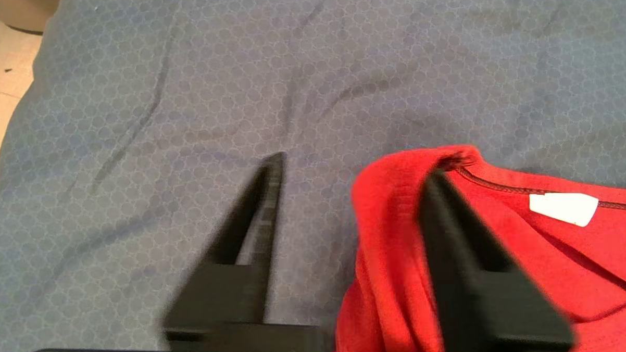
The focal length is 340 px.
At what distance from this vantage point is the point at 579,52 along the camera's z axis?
0.634 feet

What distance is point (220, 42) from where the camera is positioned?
0.613 ft

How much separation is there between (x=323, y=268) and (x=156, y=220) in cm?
9.1

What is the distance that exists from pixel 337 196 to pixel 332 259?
34mm

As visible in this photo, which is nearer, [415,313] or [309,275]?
[415,313]

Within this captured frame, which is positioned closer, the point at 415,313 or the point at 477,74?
the point at 415,313

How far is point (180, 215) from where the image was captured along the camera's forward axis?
18.0cm

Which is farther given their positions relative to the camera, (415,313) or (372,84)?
(372,84)

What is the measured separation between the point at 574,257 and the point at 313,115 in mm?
153

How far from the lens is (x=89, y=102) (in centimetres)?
17.6

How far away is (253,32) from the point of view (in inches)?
7.46

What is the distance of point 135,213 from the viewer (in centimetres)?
17.5

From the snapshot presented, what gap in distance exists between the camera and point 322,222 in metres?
0.19

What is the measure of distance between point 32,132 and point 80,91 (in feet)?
0.10

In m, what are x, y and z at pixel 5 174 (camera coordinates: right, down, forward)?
(-0.154, -0.001, 0.171)

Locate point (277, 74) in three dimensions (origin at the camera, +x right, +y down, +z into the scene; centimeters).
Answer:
(-2.0, -5.8, 19.2)

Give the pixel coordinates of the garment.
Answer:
(388, 229)

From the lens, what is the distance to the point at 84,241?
0.553 ft
